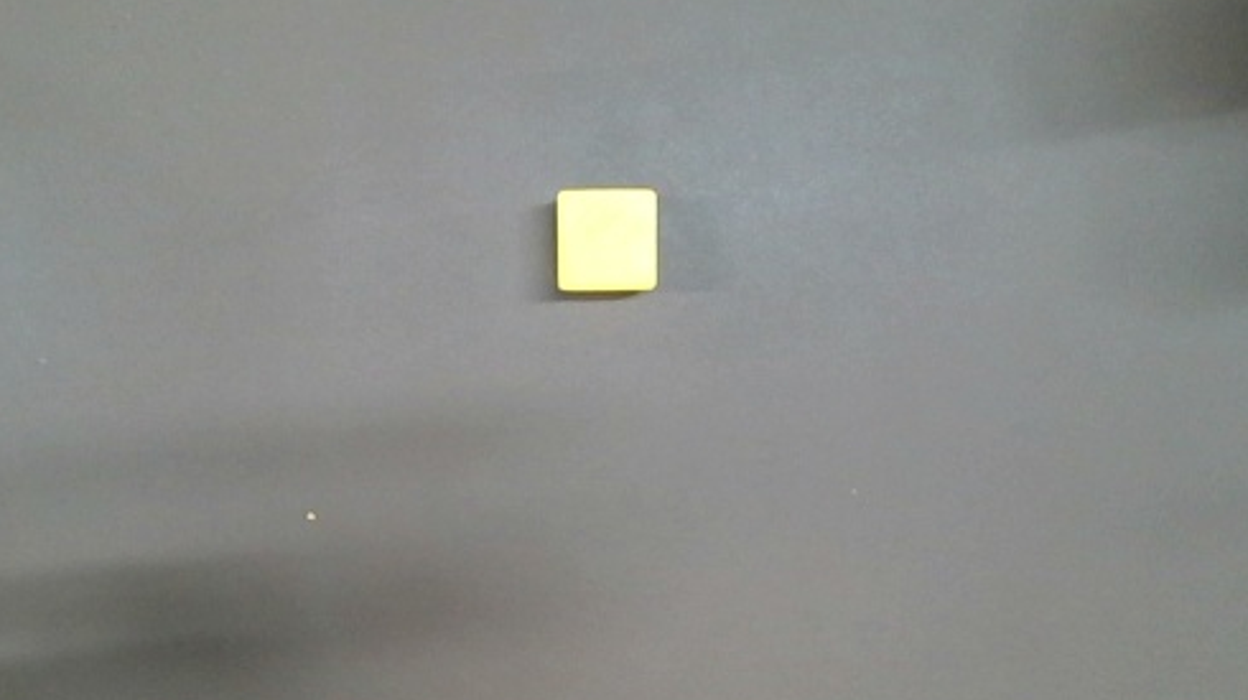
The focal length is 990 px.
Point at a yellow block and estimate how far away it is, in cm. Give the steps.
Pixel: (604, 222)
Endpoints: (607, 189), (607, 291)
Size in the image = 291 − 189 = 102 px
True size ≈ 5.0 cm
Distance = focal length × true size / size in the image = 990 × 5.0 / 102 = 48.5 cm
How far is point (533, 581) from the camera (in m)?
0.57
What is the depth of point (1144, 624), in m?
0.57
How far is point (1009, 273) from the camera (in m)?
0.53
